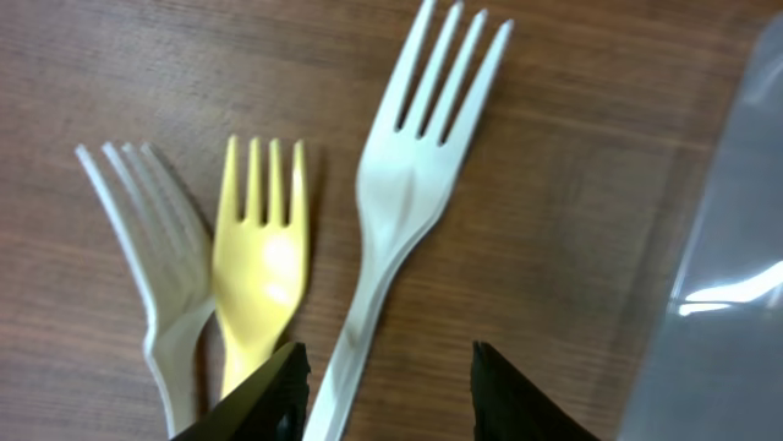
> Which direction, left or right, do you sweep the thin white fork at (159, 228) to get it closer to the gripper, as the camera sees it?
Right.
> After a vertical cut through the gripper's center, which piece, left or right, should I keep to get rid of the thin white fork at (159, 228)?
Right.
